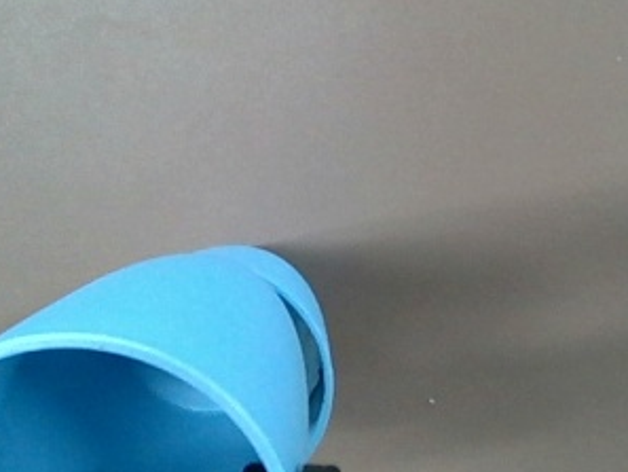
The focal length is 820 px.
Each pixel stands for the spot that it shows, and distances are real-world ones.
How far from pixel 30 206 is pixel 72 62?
0.210 ft

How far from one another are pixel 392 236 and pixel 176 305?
188 mm

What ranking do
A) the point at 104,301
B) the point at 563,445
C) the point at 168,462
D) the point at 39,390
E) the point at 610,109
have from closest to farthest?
the point at 104,301
the point at 39,390
the point at 168,462
the point at 610,109
the point at 563,445

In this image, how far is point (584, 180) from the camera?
0.35 m

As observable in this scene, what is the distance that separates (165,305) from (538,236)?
0.22 meters

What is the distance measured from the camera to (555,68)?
33.9 cm

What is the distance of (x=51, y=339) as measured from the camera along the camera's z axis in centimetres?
14.5

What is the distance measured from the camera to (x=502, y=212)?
349mm

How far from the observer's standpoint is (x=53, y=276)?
1.178 ft

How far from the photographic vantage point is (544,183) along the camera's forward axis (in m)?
0.35

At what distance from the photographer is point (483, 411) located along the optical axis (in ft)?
1.19

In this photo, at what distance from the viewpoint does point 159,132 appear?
348 millimetres

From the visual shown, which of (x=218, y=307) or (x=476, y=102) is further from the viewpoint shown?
(x=476, y=102)

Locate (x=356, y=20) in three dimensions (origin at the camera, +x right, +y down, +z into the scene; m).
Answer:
(0.018, -0.090, 0.339)

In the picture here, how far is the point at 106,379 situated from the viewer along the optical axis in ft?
0.78

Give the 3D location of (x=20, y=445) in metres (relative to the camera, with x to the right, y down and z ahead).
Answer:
(-0.069, 0.049, 0.197)

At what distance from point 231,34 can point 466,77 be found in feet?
0.33

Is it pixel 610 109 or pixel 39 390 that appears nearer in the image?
pixel 39 390

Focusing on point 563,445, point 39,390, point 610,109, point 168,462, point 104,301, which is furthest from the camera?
point 563,445

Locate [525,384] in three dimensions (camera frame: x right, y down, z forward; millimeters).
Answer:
(94, 65, 360)

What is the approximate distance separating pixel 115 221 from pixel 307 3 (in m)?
0.12

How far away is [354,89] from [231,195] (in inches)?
2.70

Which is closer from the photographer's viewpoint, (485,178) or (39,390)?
(39,390)
